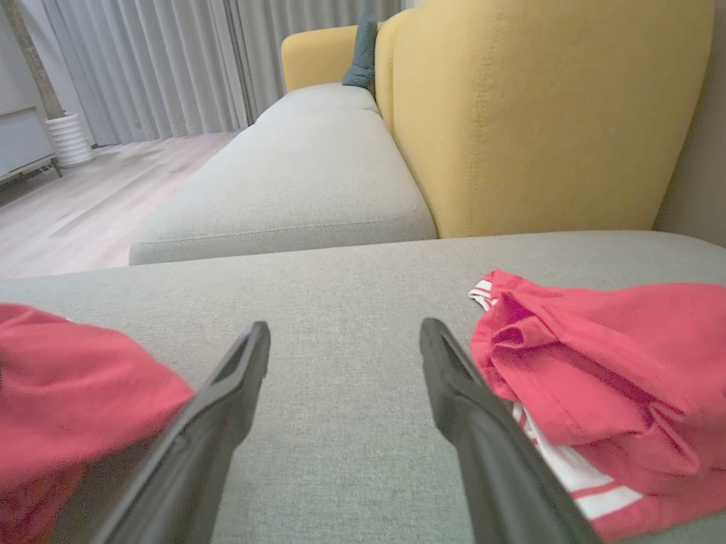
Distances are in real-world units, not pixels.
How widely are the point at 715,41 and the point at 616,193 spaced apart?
208mm

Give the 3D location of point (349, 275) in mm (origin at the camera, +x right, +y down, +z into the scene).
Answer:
(-15, 4, 391)

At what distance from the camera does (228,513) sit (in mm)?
187

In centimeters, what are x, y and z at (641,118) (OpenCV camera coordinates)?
(35.8, -19.8, 50.5)

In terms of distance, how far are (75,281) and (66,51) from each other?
417.0 cm

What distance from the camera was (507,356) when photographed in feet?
0.78

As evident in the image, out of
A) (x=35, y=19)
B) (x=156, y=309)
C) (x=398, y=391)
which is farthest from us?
(x=35, y=19)

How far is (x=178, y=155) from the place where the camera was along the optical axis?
9.634 ft

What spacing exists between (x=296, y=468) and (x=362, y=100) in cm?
189.4

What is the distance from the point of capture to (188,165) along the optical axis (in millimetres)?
2626

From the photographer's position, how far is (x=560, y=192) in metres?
0.55

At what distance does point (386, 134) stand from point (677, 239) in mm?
847

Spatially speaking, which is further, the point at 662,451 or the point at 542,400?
the point at 542,400

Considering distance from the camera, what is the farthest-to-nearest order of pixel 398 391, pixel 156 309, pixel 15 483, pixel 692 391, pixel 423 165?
pixel 423 165 > pixel 156 309 > pixel 398 391 > pixel 692 391 > pixel 15 483

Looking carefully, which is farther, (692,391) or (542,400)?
(542,400)

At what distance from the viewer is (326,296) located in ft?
1.16

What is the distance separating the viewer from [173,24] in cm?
323.0

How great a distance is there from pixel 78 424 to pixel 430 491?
17.9 cm

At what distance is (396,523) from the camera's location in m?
0.18

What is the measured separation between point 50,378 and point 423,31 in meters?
0.90

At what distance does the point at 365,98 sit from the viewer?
6.271 ft

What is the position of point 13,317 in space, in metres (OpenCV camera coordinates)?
(-0.190, 0.024, 0.184)

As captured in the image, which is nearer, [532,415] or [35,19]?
[532,415]
